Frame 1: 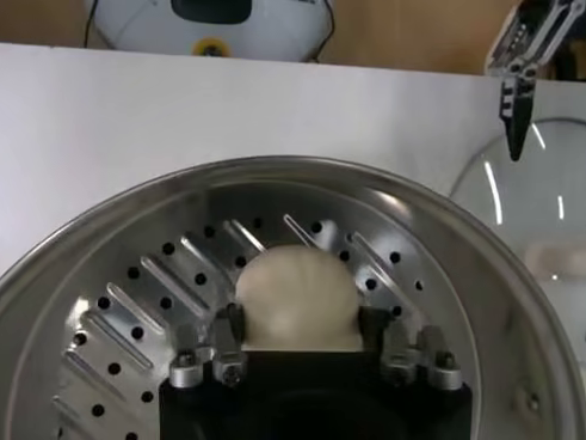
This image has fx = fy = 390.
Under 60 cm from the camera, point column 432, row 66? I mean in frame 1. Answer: Nope
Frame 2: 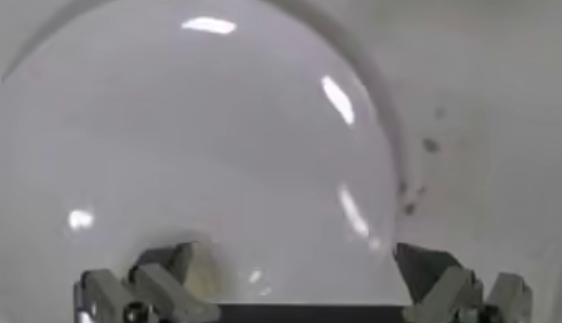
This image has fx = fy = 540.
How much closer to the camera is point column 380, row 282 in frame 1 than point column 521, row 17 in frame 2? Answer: 21.5 cm
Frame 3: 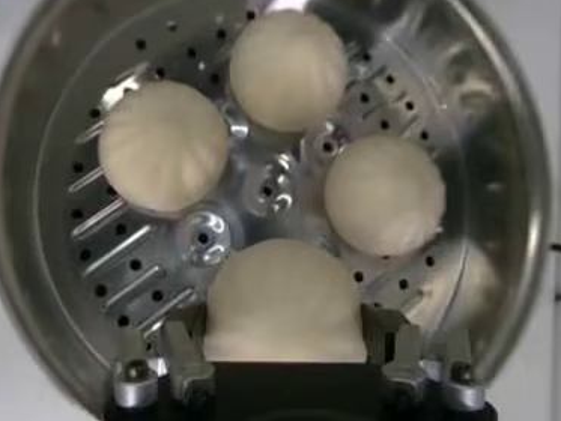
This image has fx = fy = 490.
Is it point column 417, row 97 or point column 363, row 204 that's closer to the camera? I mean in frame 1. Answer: Point column 363, row 204
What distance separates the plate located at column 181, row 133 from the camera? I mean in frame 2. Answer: 42.0 cm
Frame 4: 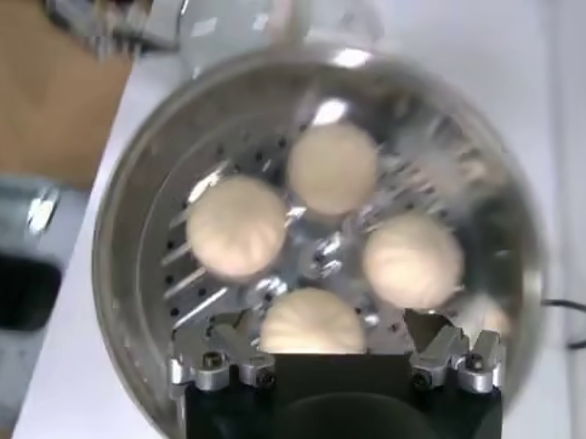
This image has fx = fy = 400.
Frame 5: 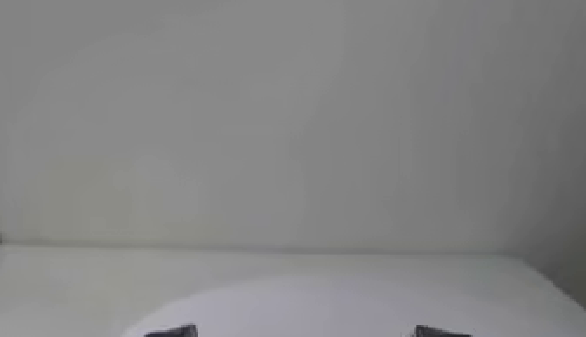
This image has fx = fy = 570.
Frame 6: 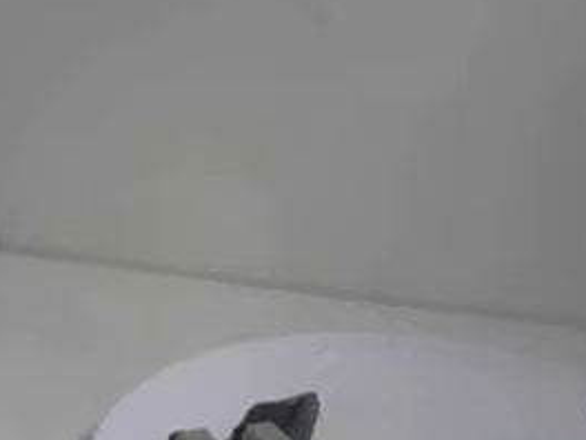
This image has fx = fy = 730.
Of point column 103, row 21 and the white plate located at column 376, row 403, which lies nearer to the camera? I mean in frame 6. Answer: The white plate located at column 376, row 403
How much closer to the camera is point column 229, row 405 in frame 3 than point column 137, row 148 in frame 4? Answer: 13.1 cm
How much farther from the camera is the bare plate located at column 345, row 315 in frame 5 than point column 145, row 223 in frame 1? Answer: 26.1 cm
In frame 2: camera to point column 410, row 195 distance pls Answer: 45.8 cm
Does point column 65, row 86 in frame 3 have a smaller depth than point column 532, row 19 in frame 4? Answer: Yep
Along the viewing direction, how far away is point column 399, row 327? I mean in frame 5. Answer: 46.2 cm
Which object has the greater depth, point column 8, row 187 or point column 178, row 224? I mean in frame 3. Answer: Point column 178, row 224
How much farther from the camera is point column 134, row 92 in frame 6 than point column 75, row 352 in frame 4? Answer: 24.9 cm
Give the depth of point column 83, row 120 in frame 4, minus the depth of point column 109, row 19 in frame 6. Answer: 50.0 cm
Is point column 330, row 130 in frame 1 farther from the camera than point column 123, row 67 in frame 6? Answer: Nope
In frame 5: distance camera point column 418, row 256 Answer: 69.1 cm
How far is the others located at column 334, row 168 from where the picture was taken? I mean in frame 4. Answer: 30.7 cm
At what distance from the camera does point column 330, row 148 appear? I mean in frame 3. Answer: 32.9 cm
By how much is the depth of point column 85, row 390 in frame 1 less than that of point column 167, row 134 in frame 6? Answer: 46.8 cm
